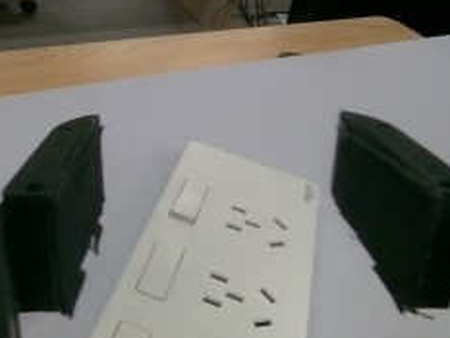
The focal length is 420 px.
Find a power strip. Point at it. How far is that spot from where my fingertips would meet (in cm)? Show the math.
Where the fingertips would meet: pixel (212, 147), depth ≈ 11.4 cm
Power strip: pixel (221, 255), depth ≈ 20.3 cm
Forward = object depth − fingertip depth = 20.3 − 11.4 = 8.9 cm
Right of the fingertips ≈ 1.2 cm
Down from the fingertips ≈ 5.8 cm
Straight-line distance = √(forward² + right² + down²) = √(8.9² + 1.2² + 5.8²) = 10.7 cm
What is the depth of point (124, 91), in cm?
33.5
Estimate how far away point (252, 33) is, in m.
0.495
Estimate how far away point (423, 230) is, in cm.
6.9
